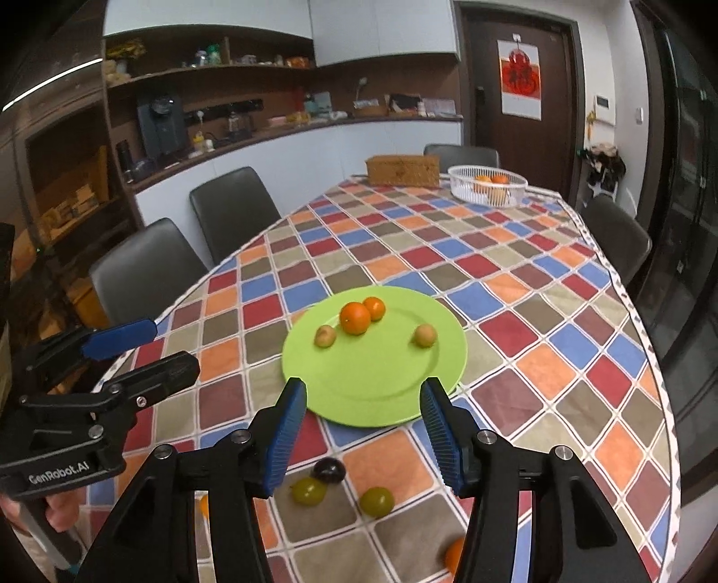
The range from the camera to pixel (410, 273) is 46.7 centimeters.
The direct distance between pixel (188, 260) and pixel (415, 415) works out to 88.4 centimeters.
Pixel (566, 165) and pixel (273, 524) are 264.7 centimeters apart.
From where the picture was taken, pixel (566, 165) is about 159.4 centimeters away.
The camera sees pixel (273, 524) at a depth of 18.6 centimeters.
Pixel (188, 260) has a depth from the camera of 79.5 centimeters.
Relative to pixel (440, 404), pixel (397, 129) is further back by 153.7 centimeters.
